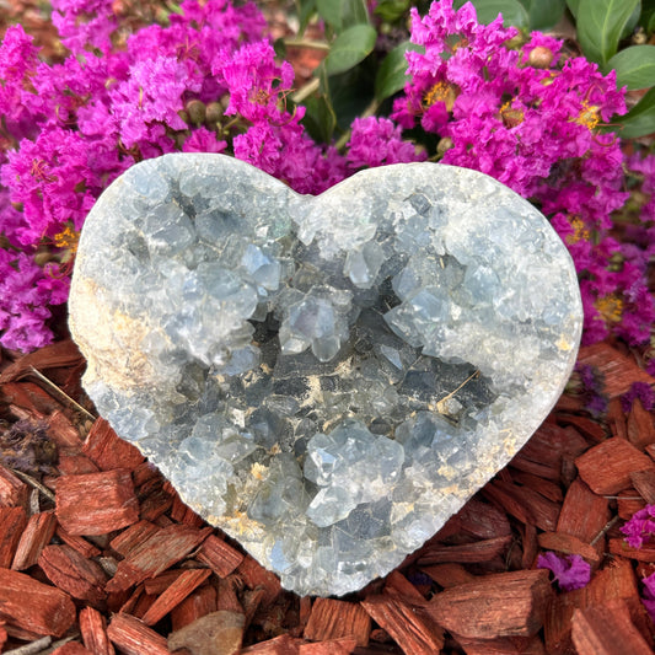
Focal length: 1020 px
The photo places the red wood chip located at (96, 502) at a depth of 0.391 meters.
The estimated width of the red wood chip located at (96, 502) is 0.023 meters.
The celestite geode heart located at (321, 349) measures 0.165 meters across.
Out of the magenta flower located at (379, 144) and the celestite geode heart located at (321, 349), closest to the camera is the celestite geode heart.
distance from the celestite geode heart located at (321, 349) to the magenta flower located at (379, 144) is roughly 0.111 meters
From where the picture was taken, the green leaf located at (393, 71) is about 0.435 meters away.
